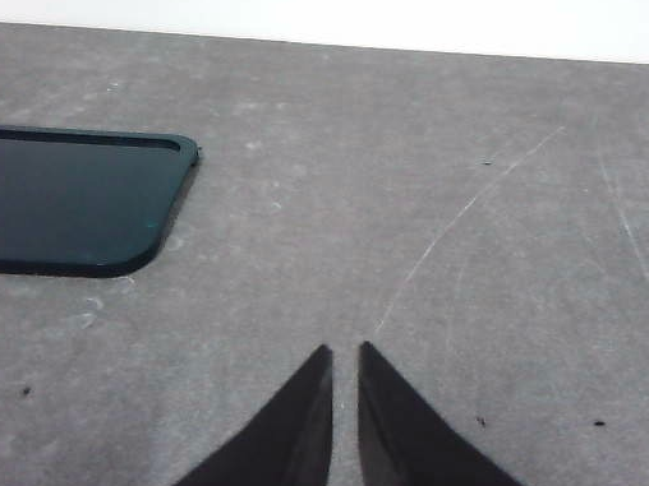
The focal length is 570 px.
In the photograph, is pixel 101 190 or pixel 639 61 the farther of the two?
pixel 639 61

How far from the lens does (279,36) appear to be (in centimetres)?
68.0

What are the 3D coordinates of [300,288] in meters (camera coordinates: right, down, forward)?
(-0.013, 0.025, 0.317)

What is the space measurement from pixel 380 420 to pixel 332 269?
24.3 cm

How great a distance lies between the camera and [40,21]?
67.8 centimetres

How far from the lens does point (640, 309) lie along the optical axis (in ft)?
1.042

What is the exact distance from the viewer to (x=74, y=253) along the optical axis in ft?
1.063

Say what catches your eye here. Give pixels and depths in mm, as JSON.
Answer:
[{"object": "black tray", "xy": [46, 195], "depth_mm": 370}]

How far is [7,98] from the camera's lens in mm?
496

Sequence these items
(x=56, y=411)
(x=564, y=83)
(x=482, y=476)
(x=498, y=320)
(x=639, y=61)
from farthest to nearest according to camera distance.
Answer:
(x=639, y=61)
(x=564, y=83)
(x=498, y=320)
(x=56, y=411)
(x=482, y=476)

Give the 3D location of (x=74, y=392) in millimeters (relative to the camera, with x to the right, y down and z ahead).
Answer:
(-107, 64, 254)

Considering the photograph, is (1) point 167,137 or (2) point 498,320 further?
(1) point 167,137

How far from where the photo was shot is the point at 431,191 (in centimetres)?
41.1

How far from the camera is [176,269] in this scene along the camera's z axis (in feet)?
1.067

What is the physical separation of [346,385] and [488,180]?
231 millimetres

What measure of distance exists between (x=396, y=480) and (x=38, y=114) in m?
0.485

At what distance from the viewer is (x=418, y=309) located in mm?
308

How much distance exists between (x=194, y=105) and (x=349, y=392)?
1.108 ft
